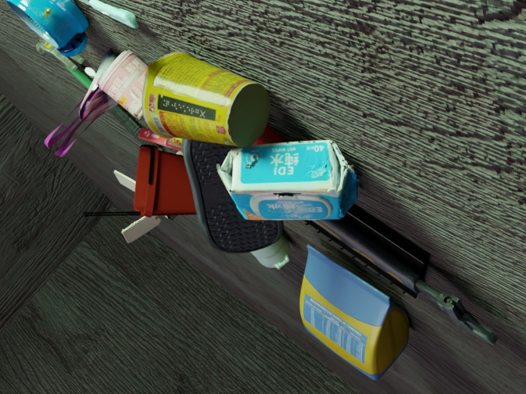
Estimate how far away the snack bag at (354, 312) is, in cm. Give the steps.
Edges: (301, 281), (402, 351)
True size: about 19.5 cm
Size in pixels = sqrt((402 - 301)^2 + (351 - 281)^2) = 123 px
Focal length: about 720 px
Distance from the camera = focal length * true size / size in pixels = 720 * 19.5 / 123 = 114.1 cm
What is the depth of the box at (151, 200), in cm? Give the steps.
Edges: (141, 145), (156, 226)
True size: about 15.8 cm
Size in pixels = sqrt((156 - 141)^2 + (226 - 145)^2) = 82 px
Distance from the camera = focal length * true size / size in pixels = 720 * 15.8 / 82 = 138.7 cm
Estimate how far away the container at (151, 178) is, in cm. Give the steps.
Edges: (86, 212), (196, 213)
True size: about 18.3 cm
Size in pixels = sqrt((196 - 86)^2 + (213 - 212)^2) = 110 px
Distance from the camera = focal length * true size / size in pixels = 720 * 18.3 / 110 = 119.8 cm
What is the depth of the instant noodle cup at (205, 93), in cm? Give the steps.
Edges: (142, 99), (269, 99)
True size: about 13.6 cm
Size in pixels = 269 - 142 = 127 px
Distance from the camera = focal length * true size / size in pixels = 720 * 13.6 / 127 = 77.1 cm
